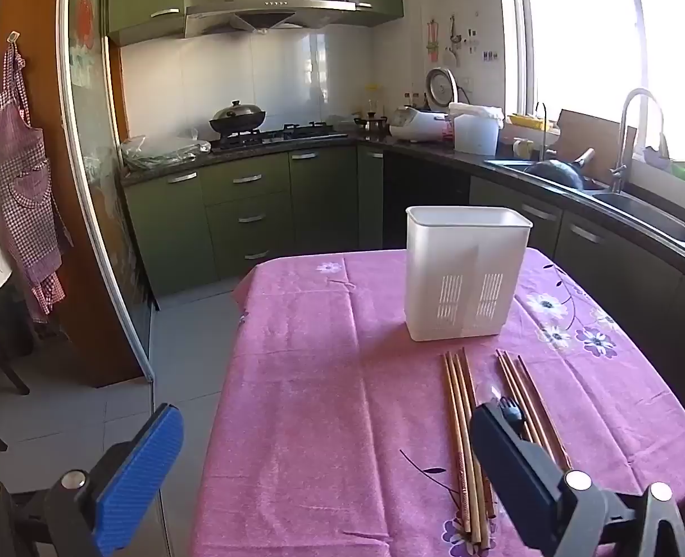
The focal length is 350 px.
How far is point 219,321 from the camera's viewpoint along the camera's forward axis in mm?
1695

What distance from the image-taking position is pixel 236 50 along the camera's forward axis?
1796mm

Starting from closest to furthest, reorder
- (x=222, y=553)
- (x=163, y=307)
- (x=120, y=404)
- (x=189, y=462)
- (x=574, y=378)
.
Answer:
(x=222, y=553), (x=574, y=378), (x=189, y=462), (x=120, y=404), (x=163, y=307)

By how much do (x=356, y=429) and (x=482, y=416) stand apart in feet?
0.81

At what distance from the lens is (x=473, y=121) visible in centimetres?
127.5

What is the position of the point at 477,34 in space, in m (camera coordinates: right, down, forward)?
(0.739, -1.342, 1.424)

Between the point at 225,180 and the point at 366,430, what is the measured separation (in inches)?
63.50

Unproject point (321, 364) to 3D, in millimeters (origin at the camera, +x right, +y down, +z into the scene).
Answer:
(-24, 100, 396)

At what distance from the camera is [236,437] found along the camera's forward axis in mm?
301

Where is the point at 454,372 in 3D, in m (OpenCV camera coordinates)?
(0.129, 0.104, 0.369)

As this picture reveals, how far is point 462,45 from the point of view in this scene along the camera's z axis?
154.7cm

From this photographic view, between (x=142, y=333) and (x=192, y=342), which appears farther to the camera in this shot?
(x=192, y=342)

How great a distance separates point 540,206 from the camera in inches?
35.55

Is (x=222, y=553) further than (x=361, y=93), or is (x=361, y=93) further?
(x=361, y=93)

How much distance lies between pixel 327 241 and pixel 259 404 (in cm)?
177.2

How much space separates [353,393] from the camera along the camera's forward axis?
1.160 ft

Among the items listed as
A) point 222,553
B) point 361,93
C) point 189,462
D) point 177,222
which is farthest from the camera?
point 361,93

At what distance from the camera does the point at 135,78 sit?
1584 mm

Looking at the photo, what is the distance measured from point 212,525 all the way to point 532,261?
2.232ft

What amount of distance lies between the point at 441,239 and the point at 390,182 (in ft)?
4.55

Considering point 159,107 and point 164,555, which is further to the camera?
point 159,107

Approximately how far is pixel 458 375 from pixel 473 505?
16.0 cm

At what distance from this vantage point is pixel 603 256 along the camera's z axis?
731 mm
